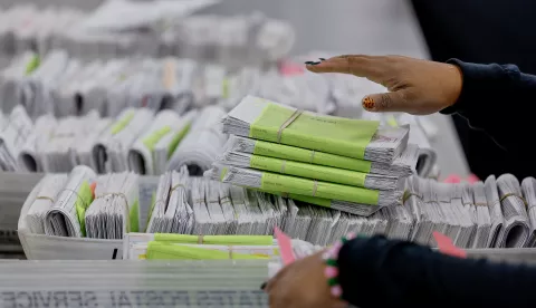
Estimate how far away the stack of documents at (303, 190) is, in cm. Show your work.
Opposite edges: (206, 176), (394, 203)
Physical size ≈ 24.9 cm
Apparent size = √((394 − 206)² + (203 − 176)²) = 190 px
Focal length ≈ 2070 px
Distance from the camera = focal length × physical size ÷ apparent size = 2070 × 24.9 ÷ 190 = 271.3 cm
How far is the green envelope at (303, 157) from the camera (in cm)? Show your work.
Opposite edges: (253, 146), (371, 166)
Physical size ≈ 15.8 cm
Apparent size = √((371 − 253)² + (166 − 146)²) = 120 px
Distance from the camera = focal length × physical size ÷ apparent size = 2070 × 15.8 ÷ 120 = 272.6 cm
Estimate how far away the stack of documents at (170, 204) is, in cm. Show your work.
Opposite edges: (184, 166), (184, 233)
Physical size ≈ 8.8 cm
Apparent size = 233 − 166 = 67 px
Distance from the camera = focal length × physical size ÷ apparent size = 2070 × 8.8 ÷ 67 = 271.9 cm
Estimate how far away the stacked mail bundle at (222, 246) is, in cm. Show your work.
Opposite edges: (123, 246), (321, 247)
Physical size ≈ 25.1 cm
Apparent size = √((321 − 123)² + (247 − 246)²) = 198 px
Distance from the camera = focal length × physical size ÷ apparent size = 2070 × 25.1 ÷ 198 = 262.4 cm
